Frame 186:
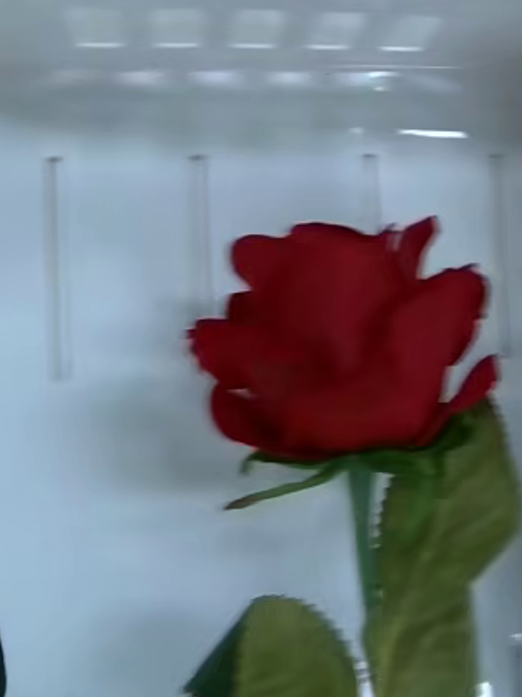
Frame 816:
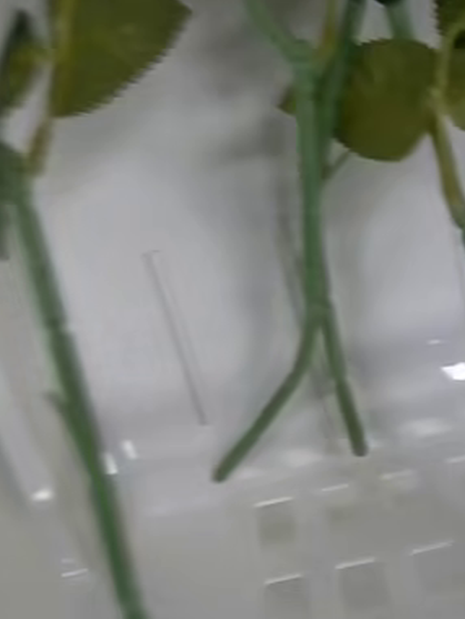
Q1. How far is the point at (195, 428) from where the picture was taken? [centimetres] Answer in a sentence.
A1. The range from the camera to the point at (195, 428) is 25.3 cm.

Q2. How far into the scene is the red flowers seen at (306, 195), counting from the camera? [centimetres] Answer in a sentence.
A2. The estimated depth of the red flowers seen at (306, 195) from the camera is 20.6 cm.

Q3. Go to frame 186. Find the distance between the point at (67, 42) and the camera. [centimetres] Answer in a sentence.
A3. Relative to the camera, the point at (67, 42) sits at a depth of 19.1 cm.

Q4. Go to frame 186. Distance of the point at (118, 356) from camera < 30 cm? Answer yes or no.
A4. Yes.

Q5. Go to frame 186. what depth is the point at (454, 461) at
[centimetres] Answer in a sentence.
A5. Measured from the camera, the point at (454, 461) is 16.6 cm away.

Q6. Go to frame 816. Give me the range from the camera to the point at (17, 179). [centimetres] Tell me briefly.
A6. The camera depth at the point at (17, 179) is 22.1 cm.

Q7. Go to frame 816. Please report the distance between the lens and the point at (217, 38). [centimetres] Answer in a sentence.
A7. From the look of it, the point at (217, 38) is 20.8 cm from the camera.

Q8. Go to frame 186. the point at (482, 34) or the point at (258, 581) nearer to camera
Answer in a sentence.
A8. Between the point at (482, 34) and the point at (258, 581), the one that comes first in depth is the point at (482, 34).

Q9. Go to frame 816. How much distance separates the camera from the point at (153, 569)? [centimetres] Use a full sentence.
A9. The camera's distance to the point at (153, 569) comes out to 23.7 cm.

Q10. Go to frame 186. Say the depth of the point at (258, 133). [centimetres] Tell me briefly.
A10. The point at (258, 133) is at a depth of 22.1 cm.

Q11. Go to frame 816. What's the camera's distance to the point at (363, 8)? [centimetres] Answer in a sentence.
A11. Measured from the camera, the point at (363, 8) is 19.7 cm away.

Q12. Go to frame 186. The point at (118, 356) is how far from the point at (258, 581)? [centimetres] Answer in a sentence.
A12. The vector from the point at (258, 581) to the point at (118, 356) has a length of 8.9 cm.

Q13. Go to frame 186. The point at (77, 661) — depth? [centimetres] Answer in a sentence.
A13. The range from the camera to the point at (77, 661) is 22.4 cm.

